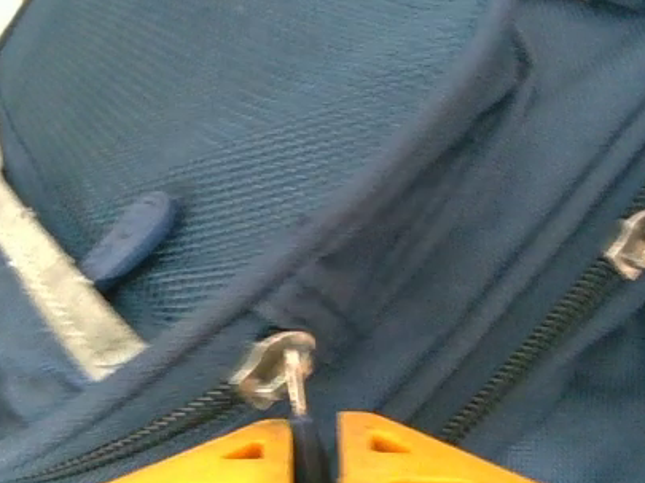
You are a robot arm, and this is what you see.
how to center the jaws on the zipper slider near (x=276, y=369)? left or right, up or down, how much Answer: Just 0.7 centimetres left and 1.0 centimetres up.
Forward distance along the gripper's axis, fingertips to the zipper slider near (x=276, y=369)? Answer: 0.5 centimetres or so.
